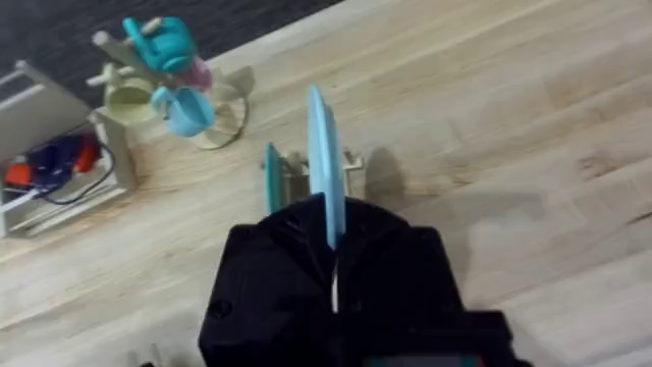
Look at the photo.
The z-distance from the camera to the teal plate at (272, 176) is 38 centimetres.
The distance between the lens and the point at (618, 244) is 41 centimetres.
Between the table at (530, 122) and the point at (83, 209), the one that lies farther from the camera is the point at (83, 209).
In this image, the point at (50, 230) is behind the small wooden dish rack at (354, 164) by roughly 7 centimetres.
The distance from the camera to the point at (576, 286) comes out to 41 centimetres.
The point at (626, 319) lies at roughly 40 centimetres from the camera.
